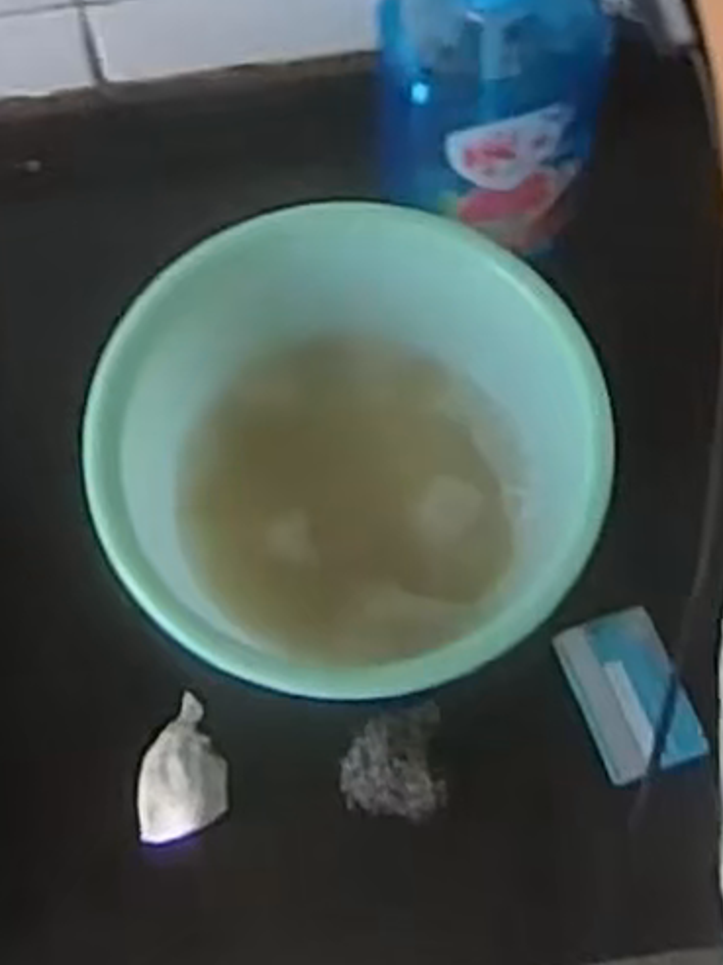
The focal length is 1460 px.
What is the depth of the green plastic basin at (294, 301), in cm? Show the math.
Opposite edges: (80, 450), (614, 450)
True span ~ 28.6 cm
Span in pixels = 614 - 80 = 534 px
Distance = focal length * true span / span in pixels = 1460 * 28.6 / 534 = 78.2 cm
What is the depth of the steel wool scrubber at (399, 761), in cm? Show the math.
Opposite edges: (413, 704), (413, 822)
True span ~ 6.2 cm
Span in pixels = 822 - 704 = 118 px
Distance = focal length * true span / span in pixels = 1460 * 6.2 / 118 = 76.7 cm
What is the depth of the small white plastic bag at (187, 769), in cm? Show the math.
Opposite edges: (184, 692), (183, 839)
True span ~ 7.9 cm
Span in pixels = sqrt((184 - 183)**2 + (839 - 692)**2) = 147 px
Distance = focal length * true span / span in pixels = 1460 * 7.9 / 147 = 78.5 cm
